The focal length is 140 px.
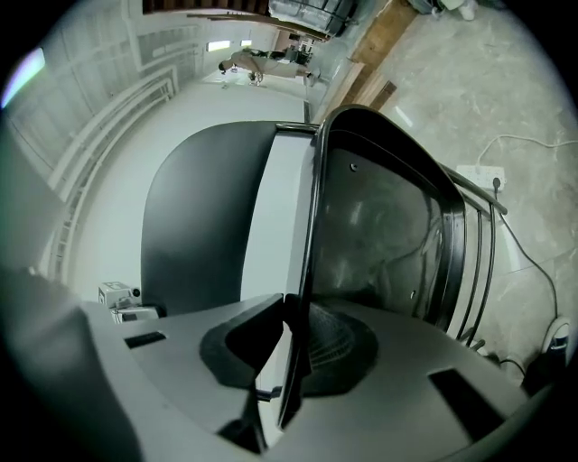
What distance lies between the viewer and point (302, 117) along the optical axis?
1714 millimetres

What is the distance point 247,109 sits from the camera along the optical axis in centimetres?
147.4

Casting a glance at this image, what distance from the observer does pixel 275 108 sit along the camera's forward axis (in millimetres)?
1629

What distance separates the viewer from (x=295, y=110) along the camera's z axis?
1.752 meters

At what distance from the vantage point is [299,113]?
1746 mm

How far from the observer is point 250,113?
145.7 cm

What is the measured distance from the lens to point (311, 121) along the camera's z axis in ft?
5.499

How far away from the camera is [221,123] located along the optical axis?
4.165ft

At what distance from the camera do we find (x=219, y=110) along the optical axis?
1.342 meters
